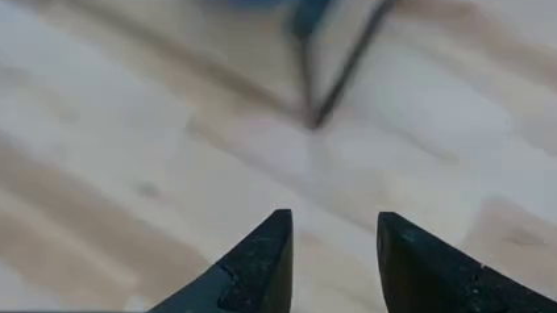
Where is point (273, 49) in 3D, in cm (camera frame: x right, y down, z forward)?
(-0.3, -7.0, 27.8)

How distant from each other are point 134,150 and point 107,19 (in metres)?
0.111

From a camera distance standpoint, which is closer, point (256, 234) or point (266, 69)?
point (256, 234)

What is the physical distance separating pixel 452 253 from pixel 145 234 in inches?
10.83

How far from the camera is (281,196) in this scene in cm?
30.9

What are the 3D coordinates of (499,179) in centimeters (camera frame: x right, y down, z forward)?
(15.4, 1.6, 29.2)

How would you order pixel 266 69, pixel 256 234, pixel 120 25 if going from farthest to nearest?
pixel 120 25
pixel 266 69
pixel 256 234

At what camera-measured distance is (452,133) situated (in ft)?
0.983

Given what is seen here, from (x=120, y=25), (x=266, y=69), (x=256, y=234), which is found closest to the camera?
(x=256, y=234)

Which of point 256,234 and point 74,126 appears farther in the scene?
point 74,126

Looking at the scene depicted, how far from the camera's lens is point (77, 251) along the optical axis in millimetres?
320

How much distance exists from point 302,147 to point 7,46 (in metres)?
0.253

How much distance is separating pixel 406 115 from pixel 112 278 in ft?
0.802

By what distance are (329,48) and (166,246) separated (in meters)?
0.182

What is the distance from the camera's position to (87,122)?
13.10 inches

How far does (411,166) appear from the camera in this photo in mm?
300

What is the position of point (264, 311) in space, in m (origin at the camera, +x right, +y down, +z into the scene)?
(-0.002, 0.023, 0.065)

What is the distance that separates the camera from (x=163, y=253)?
0.313 metres

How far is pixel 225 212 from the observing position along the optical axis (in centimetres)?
31.2

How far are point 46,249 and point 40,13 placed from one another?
188 mm

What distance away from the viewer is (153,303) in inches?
12.17

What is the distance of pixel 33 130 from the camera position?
337 mm

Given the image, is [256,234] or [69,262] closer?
[256,234]
